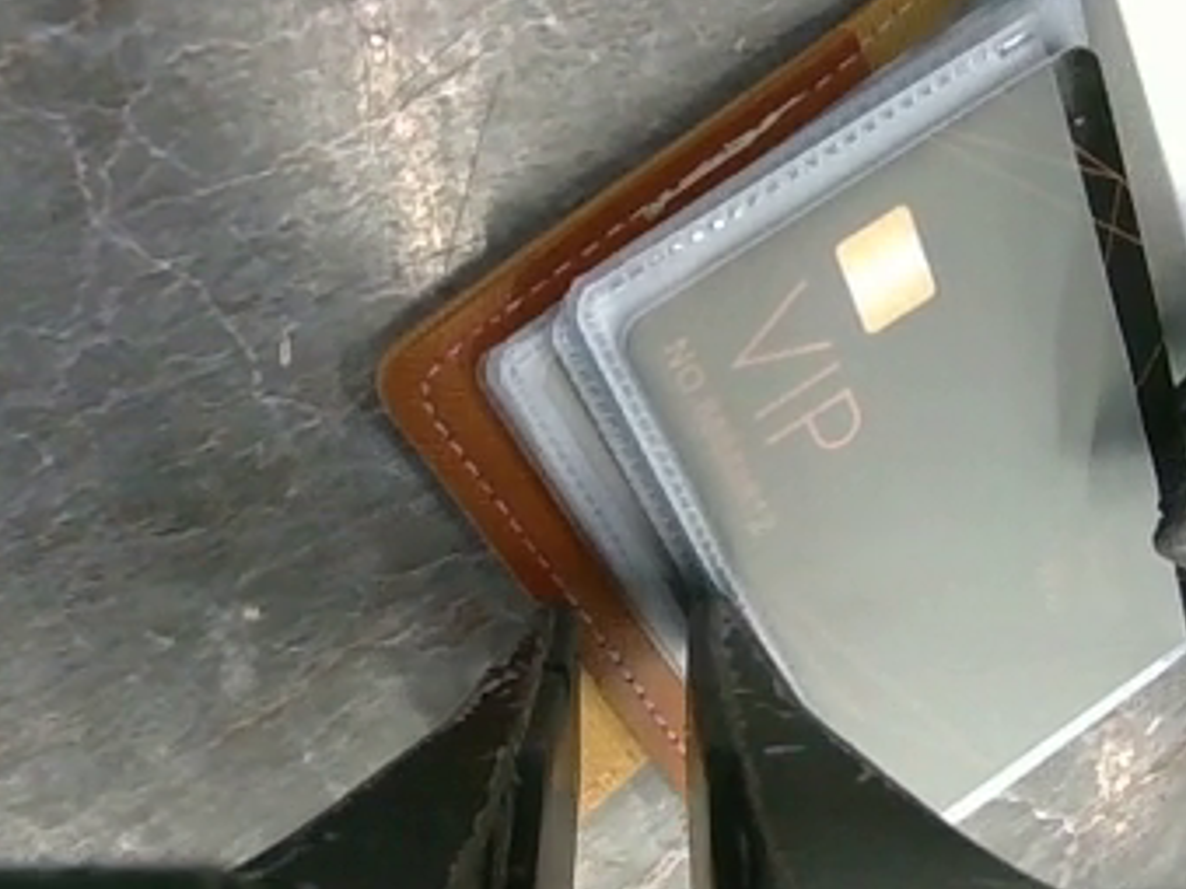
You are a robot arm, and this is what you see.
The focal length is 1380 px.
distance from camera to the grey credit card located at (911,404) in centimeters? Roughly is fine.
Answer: 14 cm
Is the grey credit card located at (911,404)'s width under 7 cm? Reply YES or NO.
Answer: YES
